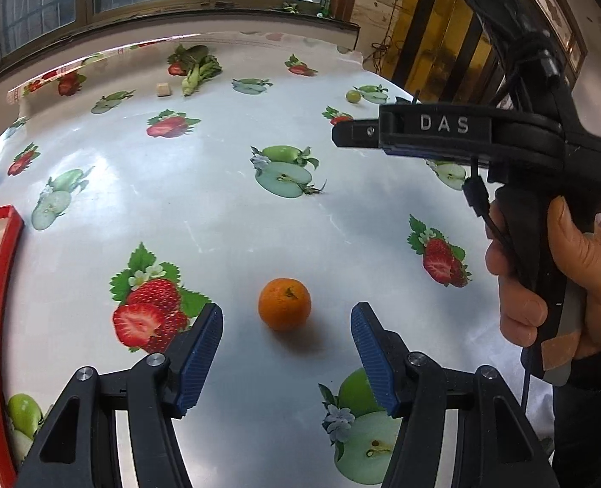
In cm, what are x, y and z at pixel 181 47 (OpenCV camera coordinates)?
(-24.6, -41.9, 39.5)

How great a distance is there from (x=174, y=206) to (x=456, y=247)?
29.9 cm

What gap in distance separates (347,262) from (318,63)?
0.571 metres

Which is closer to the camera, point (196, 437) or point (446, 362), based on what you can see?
point (196, 437)

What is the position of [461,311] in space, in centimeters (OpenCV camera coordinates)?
(15.6, 6.5, 21.1)

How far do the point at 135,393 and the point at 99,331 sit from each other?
0.129 meters

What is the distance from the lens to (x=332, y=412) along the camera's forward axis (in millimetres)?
145

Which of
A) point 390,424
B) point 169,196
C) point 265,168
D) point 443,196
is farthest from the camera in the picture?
point 443,196

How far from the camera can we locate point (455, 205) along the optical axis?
0.310 metres

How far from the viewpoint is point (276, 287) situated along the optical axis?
0.544ft

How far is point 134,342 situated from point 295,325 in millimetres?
112

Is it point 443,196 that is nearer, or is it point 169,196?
point 169,196

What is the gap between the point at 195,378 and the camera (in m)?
0.077

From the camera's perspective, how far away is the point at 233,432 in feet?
0.413

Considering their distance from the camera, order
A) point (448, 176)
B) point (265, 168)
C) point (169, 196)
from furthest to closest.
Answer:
point (448, 176) → point (265, 168) → point (169, 196)

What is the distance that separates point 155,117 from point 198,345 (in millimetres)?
355

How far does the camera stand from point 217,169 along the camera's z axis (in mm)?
258

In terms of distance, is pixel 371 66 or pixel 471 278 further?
pixel 371 66

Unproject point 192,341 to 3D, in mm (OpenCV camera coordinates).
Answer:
(-39, 36, 85)

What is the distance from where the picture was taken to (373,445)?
0.437 feet

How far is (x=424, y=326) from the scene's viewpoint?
195 mm

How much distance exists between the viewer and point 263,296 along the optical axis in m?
0.166

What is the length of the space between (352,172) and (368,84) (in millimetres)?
385
